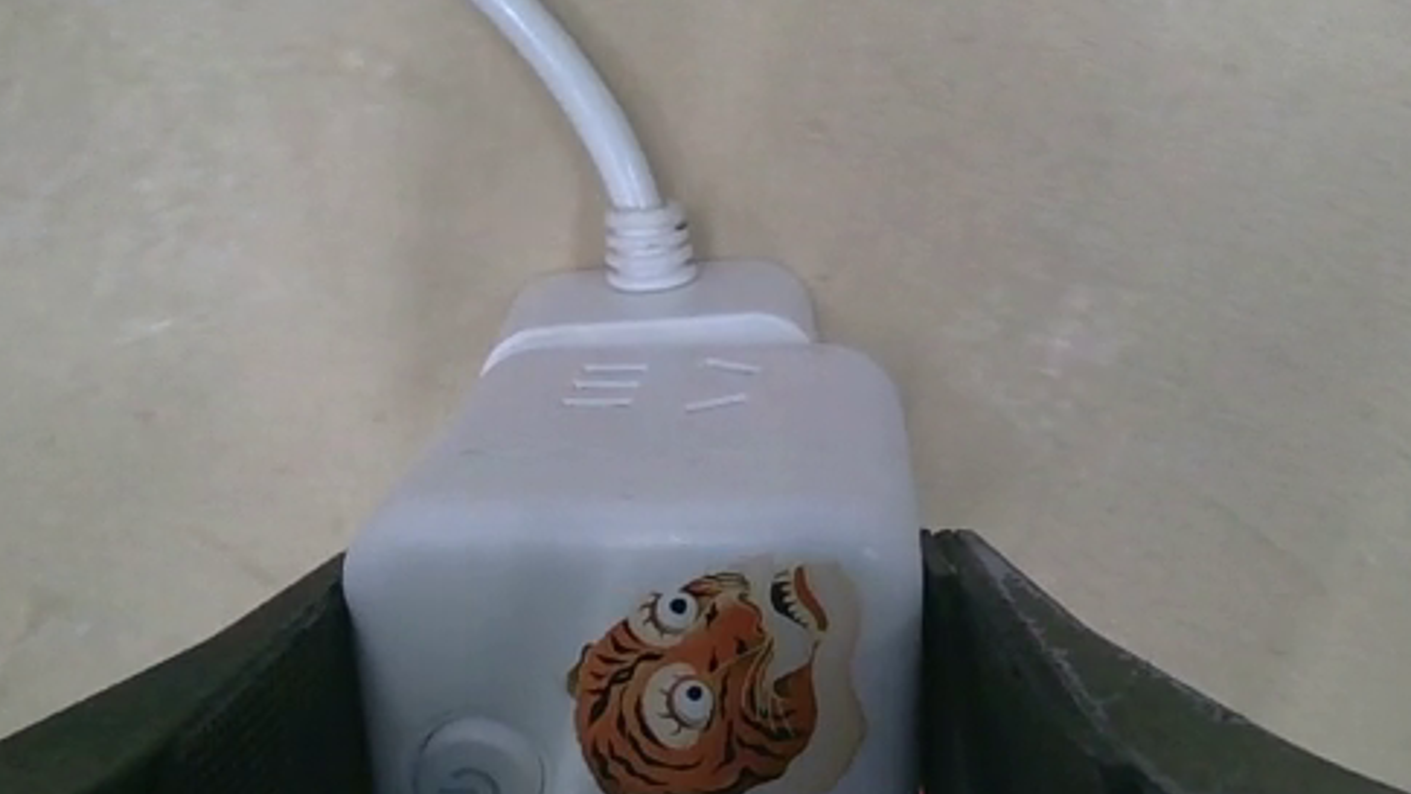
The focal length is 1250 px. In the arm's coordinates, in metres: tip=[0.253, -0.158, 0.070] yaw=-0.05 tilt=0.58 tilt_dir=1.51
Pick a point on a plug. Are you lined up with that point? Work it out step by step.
Plug: at (632, 568)
Where the gripper would land: (673, 553)
Offset right in the picture ≈ -0.004 m
Offset up in the picture ≈ 0.011 m
Picture right, in the arm's axes = (cos(yaw), sin(yaw)) = (cos(-0.05), sin(-0.05)) = (0.999, -0.050)
Picture up, in the arm's axes = (-sin(yaw), cos(yaw)) = (0.050, 0.999)
Move = offset right × picture right + offset up × picture up = -0.004 × (0.999, -0.050) + 0.011 × (0.050, 0.999) = (-0.003, 0.011) m
Goal = tip + move = (0.253, -0.158) + (-0.003, 0.011) = (0.250, -0.147) m
Length of the move = √((-0.003)² + 0.011²) = 0.011 m
Lined up (within 0.02 m)? 0.011 < 0.02, so yes
